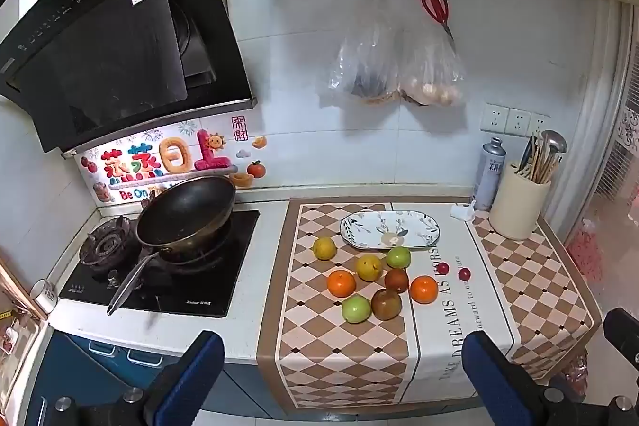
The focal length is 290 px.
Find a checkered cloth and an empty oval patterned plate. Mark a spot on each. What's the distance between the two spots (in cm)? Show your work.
Checkered cloth: at (334, 352), depth: about 55.4 cm
Empty oval patterned plate: at (390, 230), depth: about 81.2 cm
Gap across the image: about 30.0 cm
Depth gap = 81.2 - 55.4 = 25.8 cm
Straight-line distance = sqrt(gap across the image^2 + depth gap^2) = sqrt(30.0^2 + 25.8^2) = 39.6 cm
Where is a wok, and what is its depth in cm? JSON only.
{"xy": [187, 216], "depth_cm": 78.4}
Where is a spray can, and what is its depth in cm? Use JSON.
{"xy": [489, 174], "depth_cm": 79.5}
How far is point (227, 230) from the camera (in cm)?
74.4
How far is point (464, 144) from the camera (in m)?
0.820
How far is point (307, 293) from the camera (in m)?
0.668
